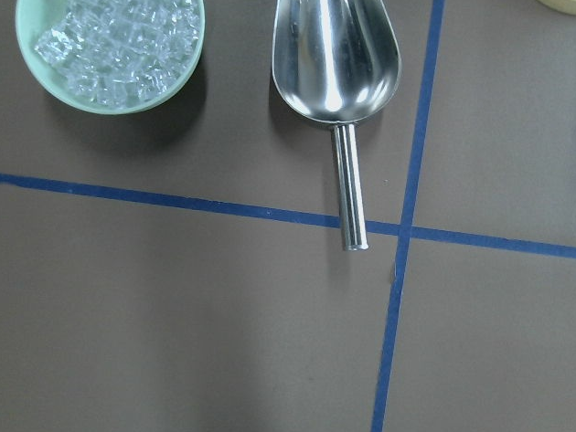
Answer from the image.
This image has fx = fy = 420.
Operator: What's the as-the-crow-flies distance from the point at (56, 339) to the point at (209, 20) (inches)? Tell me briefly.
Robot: ~11.9 in
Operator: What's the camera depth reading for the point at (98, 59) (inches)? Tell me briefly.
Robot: Somewhere near 12.6 in.
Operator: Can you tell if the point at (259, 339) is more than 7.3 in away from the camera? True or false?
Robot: True.
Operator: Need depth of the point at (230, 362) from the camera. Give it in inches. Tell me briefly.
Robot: Approximately 14.4 in.
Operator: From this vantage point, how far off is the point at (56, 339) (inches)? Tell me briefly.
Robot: It's 14.3 in away.
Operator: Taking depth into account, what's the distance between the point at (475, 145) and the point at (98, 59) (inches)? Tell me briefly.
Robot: Somewhere around 12.4 in.
